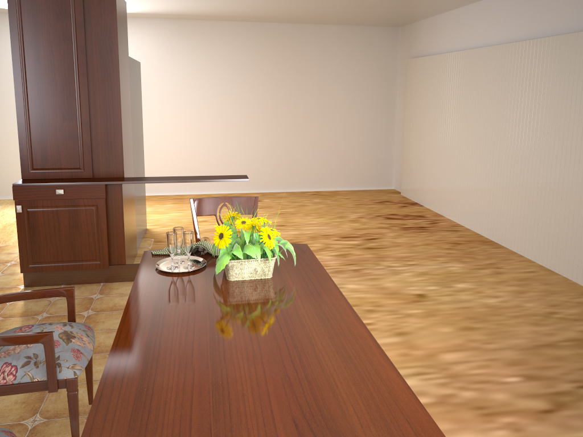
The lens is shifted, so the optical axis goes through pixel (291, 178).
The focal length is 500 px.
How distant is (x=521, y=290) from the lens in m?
3.82

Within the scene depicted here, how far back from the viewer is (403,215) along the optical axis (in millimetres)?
6157

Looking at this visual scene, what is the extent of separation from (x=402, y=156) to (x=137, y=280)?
613cm

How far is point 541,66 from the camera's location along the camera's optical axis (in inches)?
171

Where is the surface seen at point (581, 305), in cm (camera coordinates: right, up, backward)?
(204, -90, -355)

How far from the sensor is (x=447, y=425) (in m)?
2.25

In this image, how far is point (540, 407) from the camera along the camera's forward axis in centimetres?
238

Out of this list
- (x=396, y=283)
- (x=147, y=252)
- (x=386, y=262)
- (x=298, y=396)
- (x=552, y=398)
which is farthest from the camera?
(x=386, y=262)

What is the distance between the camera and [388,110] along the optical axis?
7.69 m

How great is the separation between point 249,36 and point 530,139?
4.15 meters

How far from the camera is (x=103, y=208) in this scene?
3.71 meters

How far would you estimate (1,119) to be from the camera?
265 inches

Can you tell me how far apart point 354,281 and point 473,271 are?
1.06 m

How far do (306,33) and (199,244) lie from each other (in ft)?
18.6

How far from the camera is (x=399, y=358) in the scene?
2819 mm

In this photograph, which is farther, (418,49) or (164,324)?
(418,49)

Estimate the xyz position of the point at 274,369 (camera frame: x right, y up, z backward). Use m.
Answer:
(-0.04, -0.49, -1.28)

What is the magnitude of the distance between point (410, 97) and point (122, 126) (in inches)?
173

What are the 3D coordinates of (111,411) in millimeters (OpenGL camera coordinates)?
(-396, -512, -1106)

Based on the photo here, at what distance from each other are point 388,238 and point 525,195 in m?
1.36

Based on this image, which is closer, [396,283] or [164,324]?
[164,324]

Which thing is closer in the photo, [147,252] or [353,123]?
[147,252]

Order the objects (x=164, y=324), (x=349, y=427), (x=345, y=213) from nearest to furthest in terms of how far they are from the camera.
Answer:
(x=349, y=427) → (x=164, y=324) → (x=345, y=213)
